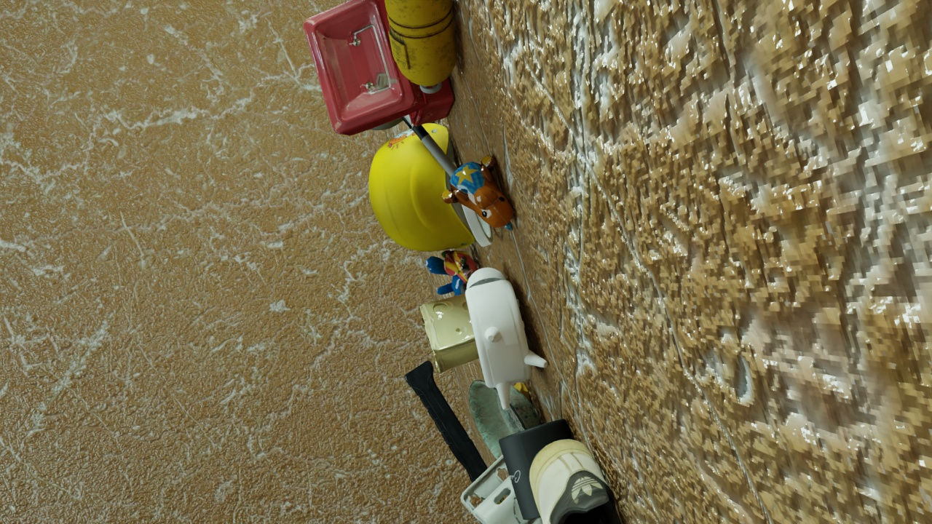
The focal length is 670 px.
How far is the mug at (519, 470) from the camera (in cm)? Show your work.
Edges: (512, 434), (538, 516)
Real size ≈ 9.7 cm
Size in the image = sqrt((538 - 512)^2 + (516 - 434)^2) = 86 px
Distance from the camera = focal length * real size / size in the image = 670 * 9.7 / 86 = 75.6 cm
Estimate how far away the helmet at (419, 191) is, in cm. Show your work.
Edges: (405, 131), (433, 251)
Real size ≈ 20.0 cm
Size in the image = sqrt((433 - 405)^2 + (251 - 131)^2) = 123 px
Distance from the camera = focal length * real size / size in the image = 670 * 20.0 / 123 = 108.9 cm
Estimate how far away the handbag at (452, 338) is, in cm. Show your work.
Edges: (440, 299), (457, 366)
Real size ≈ 10.9 cm
Size in the image = sqrt((457 - 440)^2 + (366 - 299)^2) = 69 px
Distance from the camera = focal length * real size / size in the image = 670 * 10.9 / 69 = 105.8 cm
